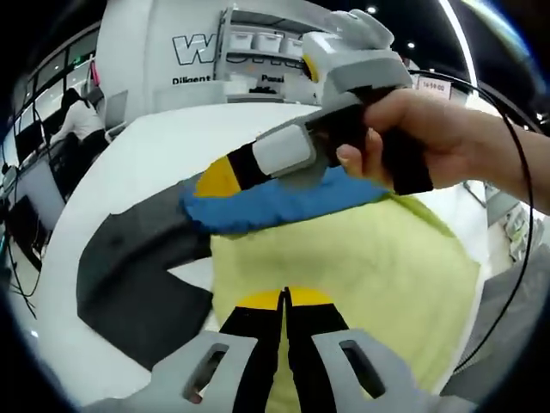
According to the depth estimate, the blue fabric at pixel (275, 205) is 0.22 m from the camera.
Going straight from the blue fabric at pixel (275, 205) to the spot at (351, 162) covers 0.14 m.
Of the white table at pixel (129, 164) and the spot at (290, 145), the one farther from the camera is the white table at pixel (129, 164).
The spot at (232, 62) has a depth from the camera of 1.87 m.
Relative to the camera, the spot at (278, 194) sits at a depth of 0.24 m.
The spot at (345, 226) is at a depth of 0.21 m.
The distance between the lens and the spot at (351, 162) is 0.09 m.
